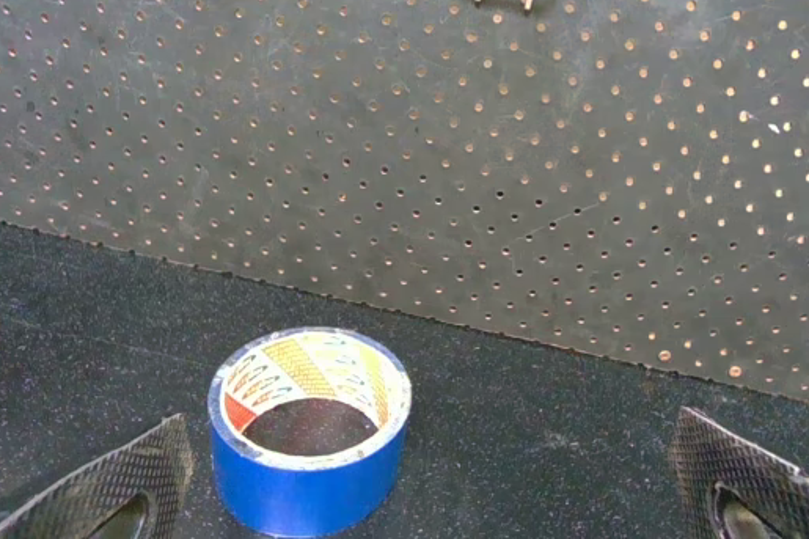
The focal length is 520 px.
**What is the current distance between the fingertips and the perforated pegboard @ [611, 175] in centimeters? Roughly is fine. Just the number.**
26

**find the forward offset of the tape roll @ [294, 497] from the fingertips along the gripper's pointing direction
Use centimeters. Roughly is fine. Just the number.**
7

**how far sideways is the tape roll from the tool tip
Use centimeters. Roughly is fine. Just the number. Use signs: + is right.**
-6

**What is the up/down distance the TCP must travel in the tool frame to align with the tape roll in centimeters? Roughly is fine. Just the number. Count down as positive.**
11

